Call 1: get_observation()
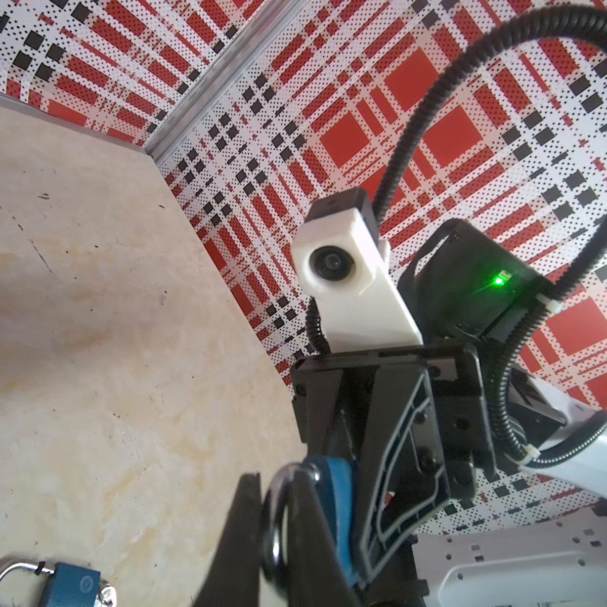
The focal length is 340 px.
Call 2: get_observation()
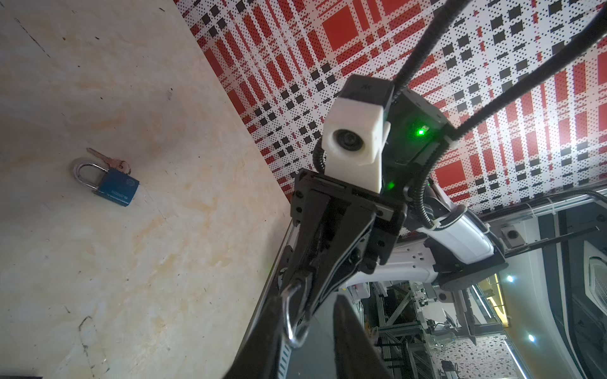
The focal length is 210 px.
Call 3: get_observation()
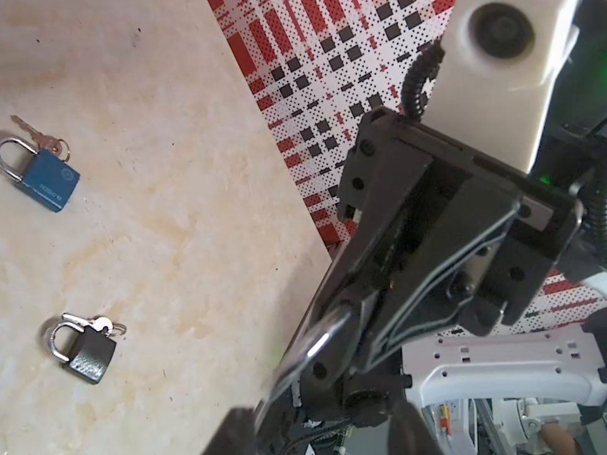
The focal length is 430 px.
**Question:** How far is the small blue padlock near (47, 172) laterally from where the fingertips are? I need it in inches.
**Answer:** left: 8 inches

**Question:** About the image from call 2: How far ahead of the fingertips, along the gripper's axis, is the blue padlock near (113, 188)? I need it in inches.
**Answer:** roughly 7 inches

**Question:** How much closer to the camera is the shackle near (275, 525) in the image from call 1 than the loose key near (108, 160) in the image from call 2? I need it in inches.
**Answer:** 8 inches

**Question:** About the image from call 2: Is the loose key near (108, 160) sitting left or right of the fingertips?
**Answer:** left

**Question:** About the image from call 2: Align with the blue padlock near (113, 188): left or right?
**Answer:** left

